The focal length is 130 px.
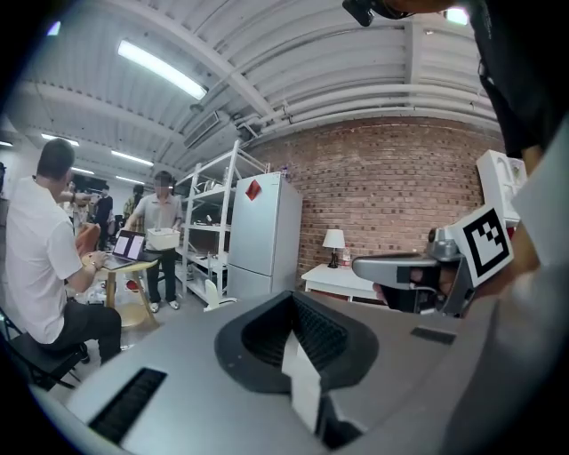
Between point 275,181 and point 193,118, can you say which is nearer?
point 275,181

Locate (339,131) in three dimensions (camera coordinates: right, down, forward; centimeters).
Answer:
(66.4, -119.8, 141.1)

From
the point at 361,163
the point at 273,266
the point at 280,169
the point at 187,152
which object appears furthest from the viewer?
the point at 187,152

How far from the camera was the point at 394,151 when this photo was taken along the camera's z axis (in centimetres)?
109.5

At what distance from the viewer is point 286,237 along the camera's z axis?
1.203 metres

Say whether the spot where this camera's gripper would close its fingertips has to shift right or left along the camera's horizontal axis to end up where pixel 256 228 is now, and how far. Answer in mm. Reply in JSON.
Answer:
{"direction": "left", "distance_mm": 251}

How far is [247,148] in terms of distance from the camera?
2170mm

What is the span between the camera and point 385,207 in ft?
3.726

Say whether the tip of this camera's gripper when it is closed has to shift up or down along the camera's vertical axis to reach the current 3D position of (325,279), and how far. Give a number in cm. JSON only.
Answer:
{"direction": "down", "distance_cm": 29.1}

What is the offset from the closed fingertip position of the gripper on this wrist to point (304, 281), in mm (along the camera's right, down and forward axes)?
(201, 574, 1349)

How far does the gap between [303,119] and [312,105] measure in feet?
0.802

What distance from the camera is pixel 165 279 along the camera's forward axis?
3.754 feet

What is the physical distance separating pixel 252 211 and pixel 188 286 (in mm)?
1514

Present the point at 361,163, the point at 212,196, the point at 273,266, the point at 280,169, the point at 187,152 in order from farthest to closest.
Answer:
the point at 187,152 > the point at 280,169 > the point at 212,196 > the point at 361,163 > the point at 273,266

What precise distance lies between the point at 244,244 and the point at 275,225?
344 mm

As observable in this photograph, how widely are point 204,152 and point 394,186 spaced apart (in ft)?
10.549

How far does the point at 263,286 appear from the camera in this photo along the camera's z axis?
1.001m

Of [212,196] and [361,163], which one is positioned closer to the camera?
[361,163]

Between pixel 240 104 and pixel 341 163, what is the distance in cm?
170.7

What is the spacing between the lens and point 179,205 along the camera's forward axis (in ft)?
4.155

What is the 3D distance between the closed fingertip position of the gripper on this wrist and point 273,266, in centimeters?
95.5

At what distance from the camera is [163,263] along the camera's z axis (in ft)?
3.641

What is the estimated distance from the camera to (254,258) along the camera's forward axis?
1.067 meters

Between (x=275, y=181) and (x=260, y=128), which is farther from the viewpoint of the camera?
(x=260, y=128)

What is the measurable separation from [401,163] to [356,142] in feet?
1.832

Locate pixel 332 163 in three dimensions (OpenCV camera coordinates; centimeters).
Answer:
(54.1, -72.4, 142.5)

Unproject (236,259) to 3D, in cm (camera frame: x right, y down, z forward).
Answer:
(-44.8, 29.8, 116.3)
